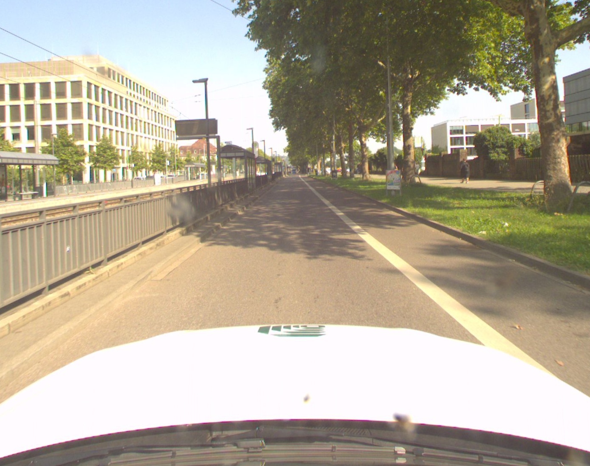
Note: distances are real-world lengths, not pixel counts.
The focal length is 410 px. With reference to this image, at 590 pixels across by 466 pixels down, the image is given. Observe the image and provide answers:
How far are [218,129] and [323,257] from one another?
35.2 feet

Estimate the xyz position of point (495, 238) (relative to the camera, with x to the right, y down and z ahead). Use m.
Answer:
(3.65, 0.07, 7.72)

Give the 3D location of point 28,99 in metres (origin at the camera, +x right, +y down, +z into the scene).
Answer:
(-46.48, -22.79, 67.82)

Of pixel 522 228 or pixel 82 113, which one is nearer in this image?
pixel 522 228

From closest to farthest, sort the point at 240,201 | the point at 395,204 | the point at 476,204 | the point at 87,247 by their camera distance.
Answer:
the point at 87,247
the point at 476,204
the point at 395,204
the point at 240,201

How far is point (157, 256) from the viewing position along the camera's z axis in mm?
7125

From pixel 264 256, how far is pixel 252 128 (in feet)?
82.0

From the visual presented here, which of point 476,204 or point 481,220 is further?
point 476,204

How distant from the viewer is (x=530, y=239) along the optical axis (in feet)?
23.7

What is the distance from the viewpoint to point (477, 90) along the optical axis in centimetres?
2584

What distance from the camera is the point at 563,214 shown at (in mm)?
9877

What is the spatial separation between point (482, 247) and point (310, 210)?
326 inches

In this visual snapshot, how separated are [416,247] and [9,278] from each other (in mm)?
6276

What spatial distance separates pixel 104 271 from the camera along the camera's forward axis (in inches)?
227

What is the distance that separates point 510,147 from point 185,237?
87.9 ft

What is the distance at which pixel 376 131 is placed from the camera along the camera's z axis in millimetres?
56573

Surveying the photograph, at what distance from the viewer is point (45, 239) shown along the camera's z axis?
460 centimetres

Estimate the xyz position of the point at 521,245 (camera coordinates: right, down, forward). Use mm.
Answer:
(3754, 184, 7054)

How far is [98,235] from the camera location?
586 cm

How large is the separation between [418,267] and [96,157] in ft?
214

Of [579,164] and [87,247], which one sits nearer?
[87,247]

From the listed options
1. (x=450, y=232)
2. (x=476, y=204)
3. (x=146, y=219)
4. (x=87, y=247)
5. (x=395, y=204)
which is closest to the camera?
(x=87, y=247)

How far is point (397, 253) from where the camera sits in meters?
7.34
